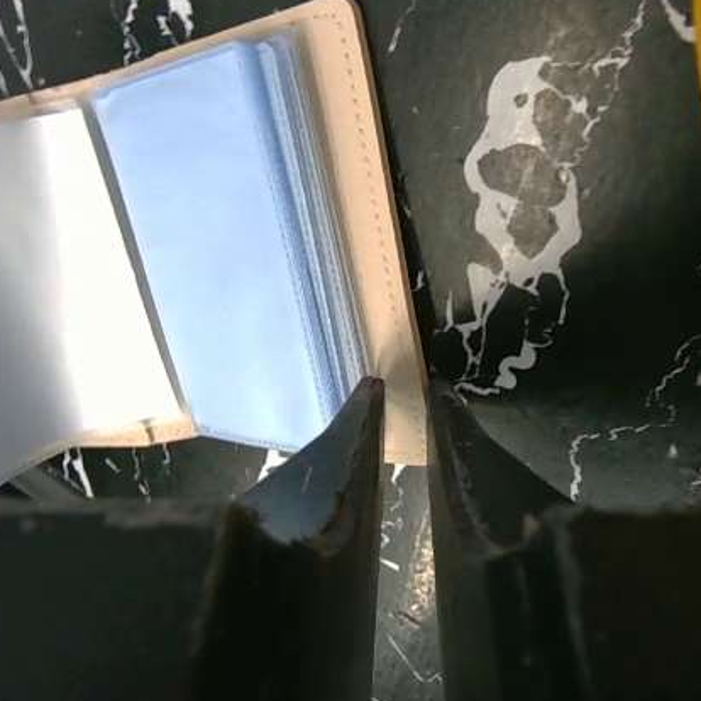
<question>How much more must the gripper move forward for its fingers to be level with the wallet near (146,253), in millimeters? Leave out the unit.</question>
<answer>41</answer>
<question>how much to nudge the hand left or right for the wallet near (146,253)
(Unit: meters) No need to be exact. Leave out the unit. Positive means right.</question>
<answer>-0.07</answer>
